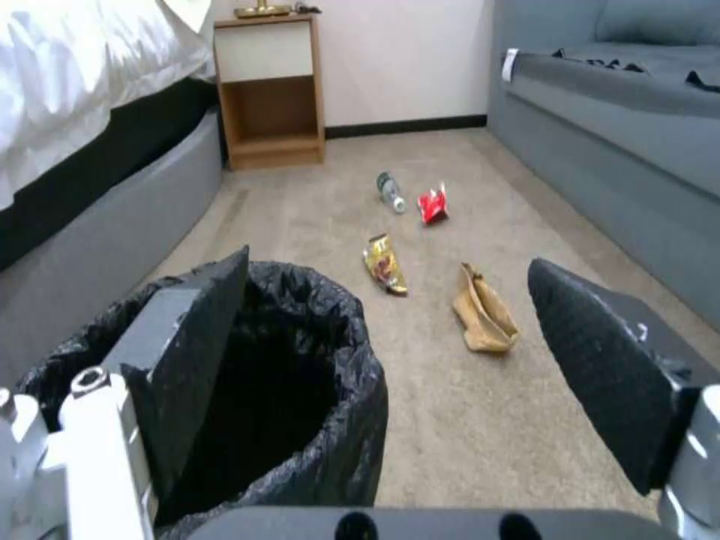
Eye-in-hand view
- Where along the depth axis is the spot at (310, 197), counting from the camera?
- 130.7 centimetres
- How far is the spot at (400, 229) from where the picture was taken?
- 109.2 centimetres
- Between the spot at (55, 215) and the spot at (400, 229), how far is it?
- 81.2 centimetres
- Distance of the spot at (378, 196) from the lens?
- 128.8 centimetres
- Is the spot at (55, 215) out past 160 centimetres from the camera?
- No
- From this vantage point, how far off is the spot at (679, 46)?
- 112.6 centimetres
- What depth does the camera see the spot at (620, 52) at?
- 111.8 centimetres
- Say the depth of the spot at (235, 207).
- 127.8 centimetres
